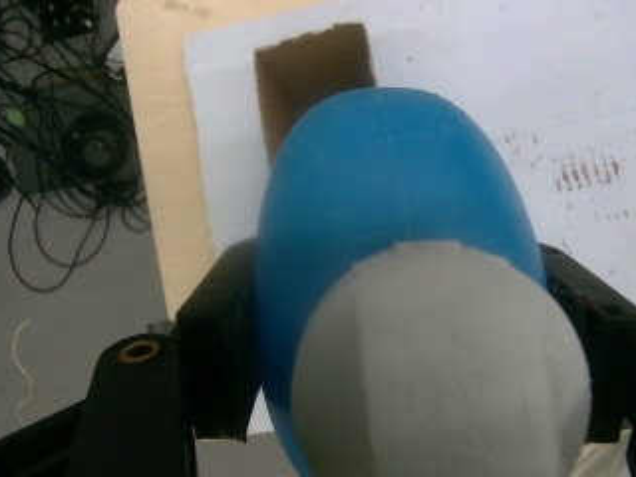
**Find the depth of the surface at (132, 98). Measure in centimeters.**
58.8

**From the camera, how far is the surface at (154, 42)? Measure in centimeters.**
57.6

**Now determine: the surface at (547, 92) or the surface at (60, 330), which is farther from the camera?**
surface at (60, 330)

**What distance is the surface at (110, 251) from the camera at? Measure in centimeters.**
140.2

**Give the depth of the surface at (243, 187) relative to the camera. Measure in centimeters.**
54.4

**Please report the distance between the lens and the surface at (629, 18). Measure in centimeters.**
46.5

